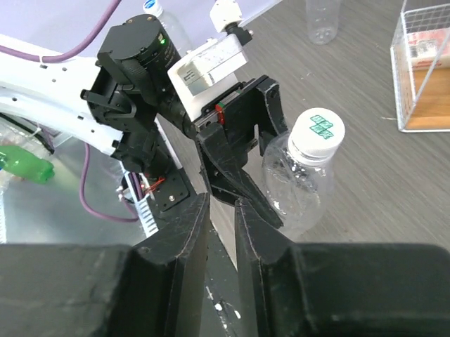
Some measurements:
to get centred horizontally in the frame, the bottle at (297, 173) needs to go left.
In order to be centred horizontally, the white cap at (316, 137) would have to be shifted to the left.
